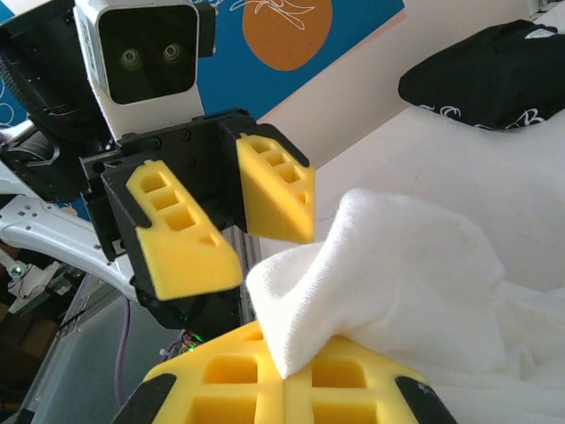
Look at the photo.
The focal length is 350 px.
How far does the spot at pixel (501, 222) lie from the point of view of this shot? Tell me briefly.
That's 359 mm.
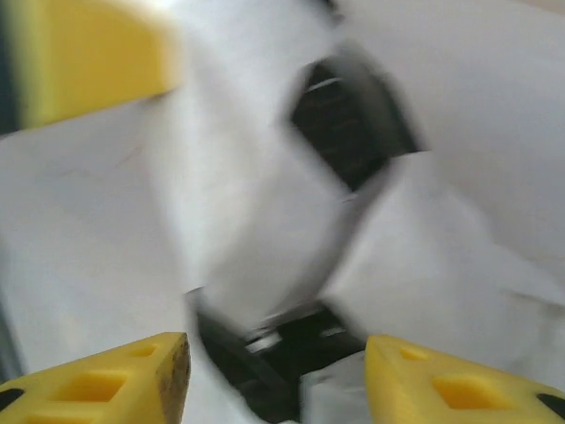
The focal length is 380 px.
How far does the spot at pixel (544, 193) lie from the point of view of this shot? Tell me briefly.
That's 342 mm.
